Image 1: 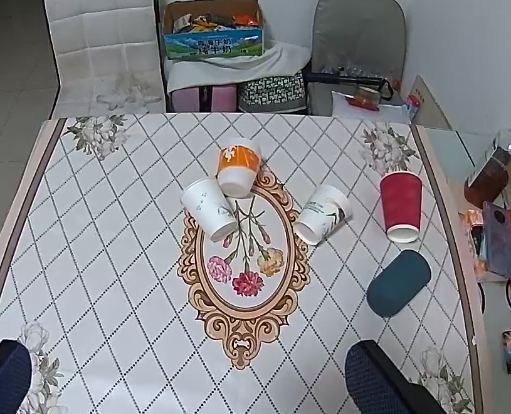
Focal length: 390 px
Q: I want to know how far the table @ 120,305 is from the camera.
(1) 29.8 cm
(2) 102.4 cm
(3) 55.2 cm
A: 3
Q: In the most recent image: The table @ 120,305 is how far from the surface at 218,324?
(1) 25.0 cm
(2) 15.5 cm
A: 2
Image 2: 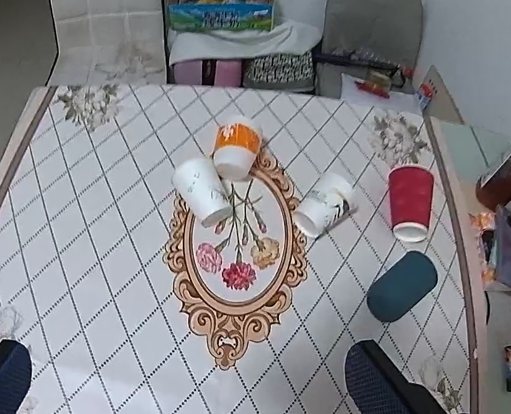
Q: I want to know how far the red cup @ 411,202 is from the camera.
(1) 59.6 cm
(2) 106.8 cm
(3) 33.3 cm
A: 1
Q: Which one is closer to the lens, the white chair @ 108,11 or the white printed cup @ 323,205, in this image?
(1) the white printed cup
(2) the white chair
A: 1
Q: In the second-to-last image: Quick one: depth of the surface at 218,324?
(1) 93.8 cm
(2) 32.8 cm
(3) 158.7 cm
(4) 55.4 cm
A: 4
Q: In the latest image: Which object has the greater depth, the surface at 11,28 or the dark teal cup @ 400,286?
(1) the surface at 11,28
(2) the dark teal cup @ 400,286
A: 1
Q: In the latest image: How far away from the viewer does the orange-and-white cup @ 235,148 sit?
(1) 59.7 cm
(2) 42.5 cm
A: 1
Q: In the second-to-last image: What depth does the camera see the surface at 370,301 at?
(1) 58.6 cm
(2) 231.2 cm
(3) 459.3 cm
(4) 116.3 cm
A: 1
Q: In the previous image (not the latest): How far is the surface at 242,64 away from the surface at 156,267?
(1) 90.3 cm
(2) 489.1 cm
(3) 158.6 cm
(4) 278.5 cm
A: 1
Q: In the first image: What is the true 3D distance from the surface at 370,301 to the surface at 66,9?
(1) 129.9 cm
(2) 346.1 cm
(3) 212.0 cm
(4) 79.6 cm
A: 1
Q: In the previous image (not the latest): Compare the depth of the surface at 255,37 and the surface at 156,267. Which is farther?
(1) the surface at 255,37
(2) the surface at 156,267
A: 1
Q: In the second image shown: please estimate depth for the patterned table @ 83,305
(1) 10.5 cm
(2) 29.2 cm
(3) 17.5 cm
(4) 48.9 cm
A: 4
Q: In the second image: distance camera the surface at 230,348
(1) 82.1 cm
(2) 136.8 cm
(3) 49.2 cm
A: 3
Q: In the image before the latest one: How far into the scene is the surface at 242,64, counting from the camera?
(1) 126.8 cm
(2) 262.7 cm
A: 1
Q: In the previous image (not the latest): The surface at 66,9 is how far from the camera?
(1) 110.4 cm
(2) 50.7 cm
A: 1
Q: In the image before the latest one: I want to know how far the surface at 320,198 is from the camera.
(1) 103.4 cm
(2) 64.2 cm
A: 2
